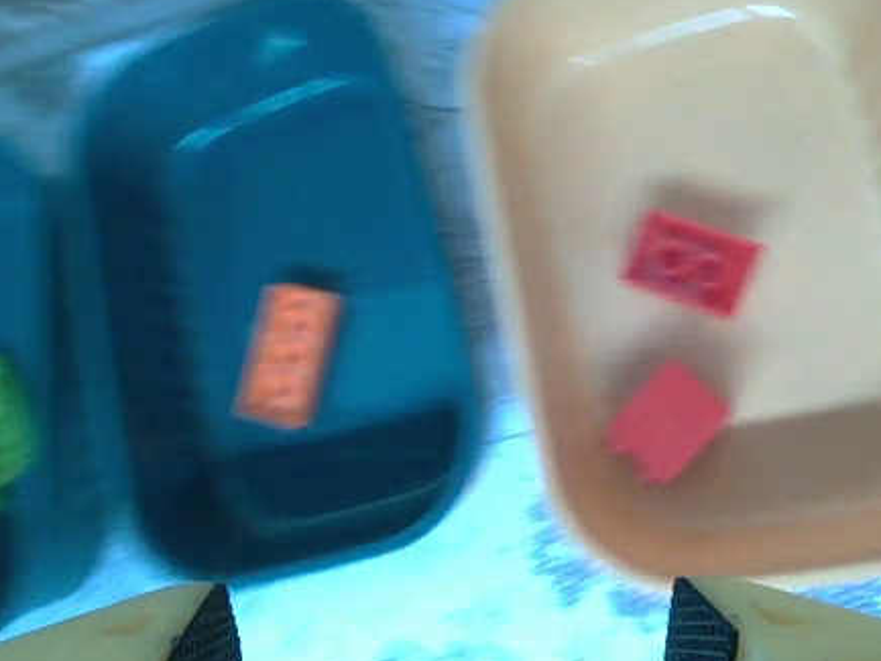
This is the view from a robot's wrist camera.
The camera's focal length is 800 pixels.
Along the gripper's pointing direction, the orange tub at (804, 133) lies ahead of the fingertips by twenty-six centimetres.
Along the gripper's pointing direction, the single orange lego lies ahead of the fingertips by twenty-six centimetres.
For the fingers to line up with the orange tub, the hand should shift fifteen centimetres to the right.
